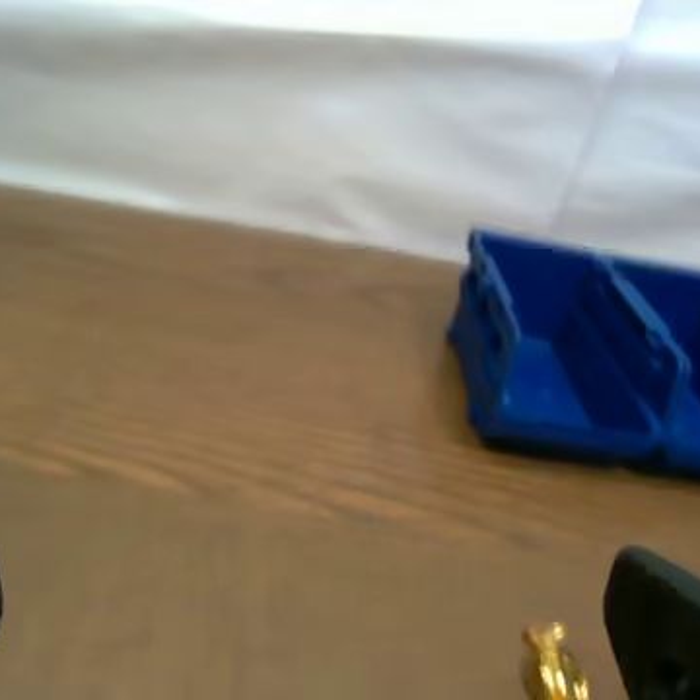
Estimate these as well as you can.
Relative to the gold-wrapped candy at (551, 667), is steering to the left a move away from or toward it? away from
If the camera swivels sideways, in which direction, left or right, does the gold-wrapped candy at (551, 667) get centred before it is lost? right
